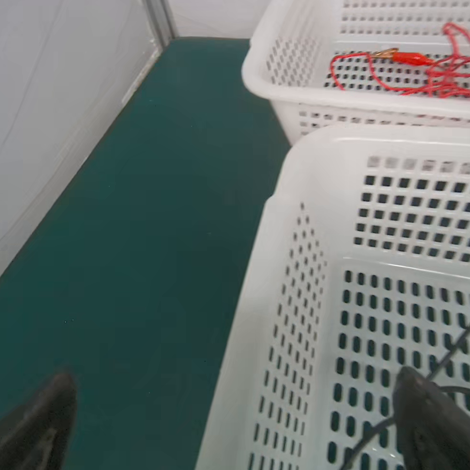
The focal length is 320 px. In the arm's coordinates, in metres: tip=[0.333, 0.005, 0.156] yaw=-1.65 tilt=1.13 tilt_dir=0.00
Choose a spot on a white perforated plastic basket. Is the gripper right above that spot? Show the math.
White perforated plastic basket: pixel (411, 221)
Where the gripper would land: (247, 413)
Gap right in the picture ≈ 0.115 m
Gap up in the picture ≈ 0.113 m
Picture right, in the arm's axes = (cos(yaw), sin(yaw)) = (cos(-1.65), sin(-1.65)) = (-0.079, -0.997)
Picture up, in the arm's axes = (-sin(yaw), cos(yaw)) = (0.997, -0.079)
Move = gap right × picture right + gap up × picture up = 0.115 × (-0.079, -0.997) + 0.113 × (0.997, -0.079) = (0.104, -0.124) m
Target = tip + move = (0.333, 0.005) + (0.104, -0.124) = (0.437, -0.119) m
Distance to move = √(0.104² + (-0.124)²) = 0.162 m
Lined up (within 0.02 m)? 0.162 ≥ 0.02, so no
